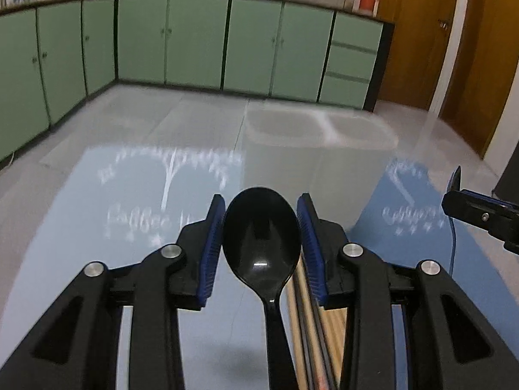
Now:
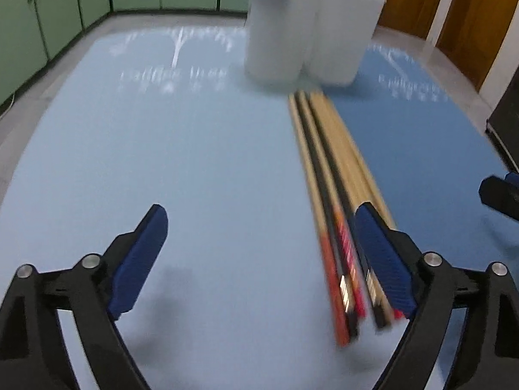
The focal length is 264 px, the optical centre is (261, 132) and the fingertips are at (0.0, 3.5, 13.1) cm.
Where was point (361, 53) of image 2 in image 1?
[368, 200]
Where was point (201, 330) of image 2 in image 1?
out of view
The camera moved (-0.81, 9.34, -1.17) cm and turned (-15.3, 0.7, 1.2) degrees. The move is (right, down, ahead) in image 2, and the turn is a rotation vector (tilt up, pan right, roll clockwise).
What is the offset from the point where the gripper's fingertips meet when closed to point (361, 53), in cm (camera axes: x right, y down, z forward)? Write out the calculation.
Match in image 1: (368, 200)
Lens distortion: too large to triangulate
Estimated depth ≈ 28.9 cm
Right of the camera ≈ 12.0 cm
Down from the camera ≈ -9.5 cm
Offset = (right, down, depth) - fingertips = (12.0, -9.5, 28.9) - (0.0, 3.5, 13.1) = (12.0, -13.0, 15.8) cm
Would closing now pinch that exact spot? no
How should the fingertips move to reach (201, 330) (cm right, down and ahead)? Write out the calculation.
Match in image 1: out of view, so can't triangulate
Estimated depth ≈ 11.4 cm
Right of the camera ≈ -3.3 cm
Down from the camera ≈ 11.0 cm
Offset = (right, down, depth) - fingertips = (-3.3, 11.0, 11.4) - (0.0, 3.5, 13.1) = (-3.3, 7.5, -1.7) cm
Would closing now pinch that exact spot? no
